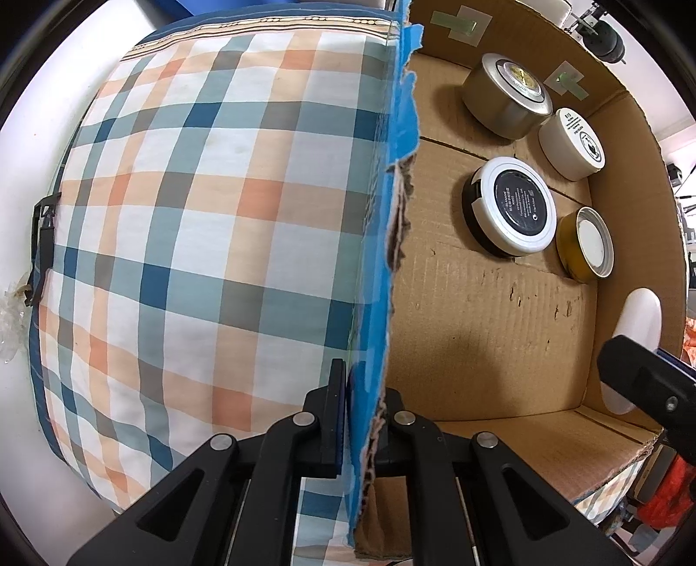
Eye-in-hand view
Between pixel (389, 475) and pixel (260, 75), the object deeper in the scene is pixel (260, 75).
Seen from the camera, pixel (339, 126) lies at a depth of 17.4 cm.
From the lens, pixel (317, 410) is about 8.6 cm away.
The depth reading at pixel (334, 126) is 17.3 cm.
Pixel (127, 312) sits 16.0 cm from the camera.
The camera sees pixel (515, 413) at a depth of 17.1 cm.
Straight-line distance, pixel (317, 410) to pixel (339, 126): 18.9 cm.
